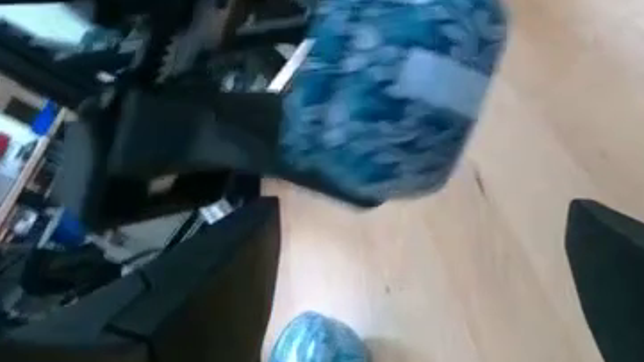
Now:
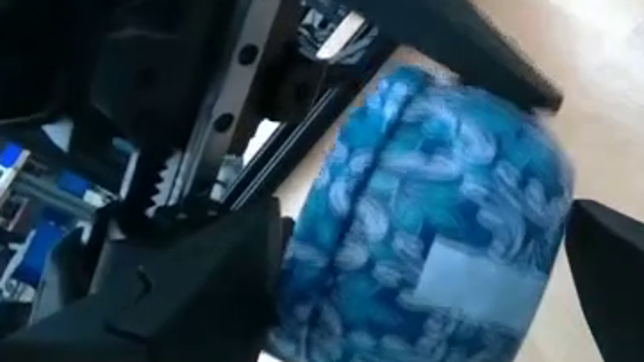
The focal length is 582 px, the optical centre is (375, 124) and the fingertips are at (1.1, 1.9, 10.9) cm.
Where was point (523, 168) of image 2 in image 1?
[475, 1]
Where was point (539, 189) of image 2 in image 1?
[486, 16]
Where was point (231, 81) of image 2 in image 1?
out of view
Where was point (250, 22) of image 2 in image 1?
out of view
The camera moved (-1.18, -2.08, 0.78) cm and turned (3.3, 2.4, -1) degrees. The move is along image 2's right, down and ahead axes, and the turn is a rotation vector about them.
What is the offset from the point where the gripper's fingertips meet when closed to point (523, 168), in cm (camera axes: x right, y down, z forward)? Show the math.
Match in image 1: (475, 1)
Lens distortion: small
Without the rotation = (475, 1) rotated by (-3.3, -2.4, 1) degrees = (451, 38)
Disparity in y = 38 - 168 = -130 px
Pixels from centre = 38 - 124 = -86 px
Depth = (focal length · move down - pixels from centre · move ahead) / disparity = (582 · (-2.08) - (-86) · 0.78) / (-130) = (-1210.56 - (-67.08)) / (-130) = -1143.48 / (-130) = 8.8 cm
Right of the camera = (x - centre x) · depth / focal length = (523 - 375) · 8.8 / 582 = 2.2 cm
Down from the camera = (y - centre y) · depth / focal length = (168 - 124) · 8.8 / 582 = 0.7 cm
Offset = (right, down, depth) - fingertips = (2.2, 0.7, 8.8) - (1.1, 1.9, 10.9) = (1.1, -1.2, -2.1) cm
Is that point where the fingertips would close? no
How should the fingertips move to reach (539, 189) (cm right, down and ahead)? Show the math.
Match in image 1: (486, 16)
Lens distortion: small
Without the rotation = (486, 16) rotated by (-3.3, -2.4, 1) degrees = (462, 53)
Disparity in y = 53 - 189 = -136 px
Pixels from centre = 53 - 124 = -71 px
Depth = (focal length · move down - pixels from centre · move ahead) / disparity = (582 · (-2.08) - (-71) · 0.78) / (-136) = (-1210.56 - (-55.38)) / (-136) = -1155.18 / (-136) = 8.5 cm
Right of the camera = (x - centre x) · depth / focal length = (539 - 375) · 8.5 / 582 = 2.4 cm
Down from the camera = (y - centre y) · depth / focal length = (189 - 124) · 8.5 / 582 = 0.9 cm
Offset = (right, down, depth) - fingertips = (2.4, 0.9, 8.5) - (1.1, 1.9, 10.9) = (1.3, -1.0, -2.4) cm
Is that point where the fingertips would close? maybe
